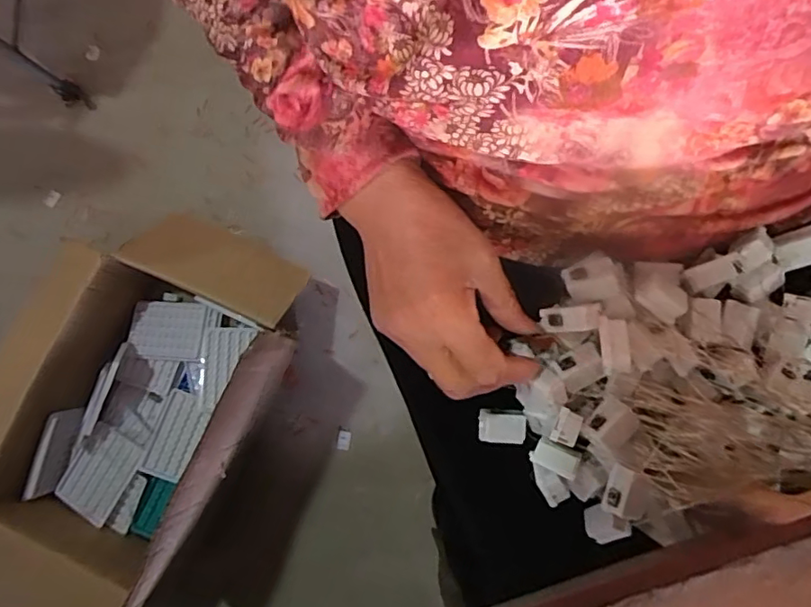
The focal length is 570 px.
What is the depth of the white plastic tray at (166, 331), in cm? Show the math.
Endpoints: (129, 331), (204, 331)
True size ≈ 12.0 cm
Size in the image = 204 - 129 = 75 px
Depth = focal length · true size / size in the image = 570 · 12.0 / 75 = 91.2 cm
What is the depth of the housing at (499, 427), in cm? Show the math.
Endpoints: (477, 427), (527, 427)
True size ≈ 3.1 cm
Size in the image = 527 - 477 = 50 px
Depth = focal length · true size / size in the image = 570 · 3.1 / 50 = 35.3 cm
